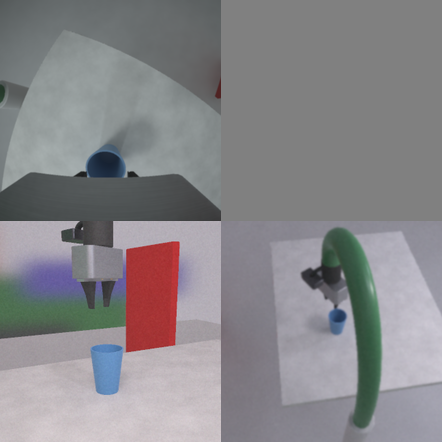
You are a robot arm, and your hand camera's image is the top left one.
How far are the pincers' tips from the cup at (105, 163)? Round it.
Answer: 0.18 m
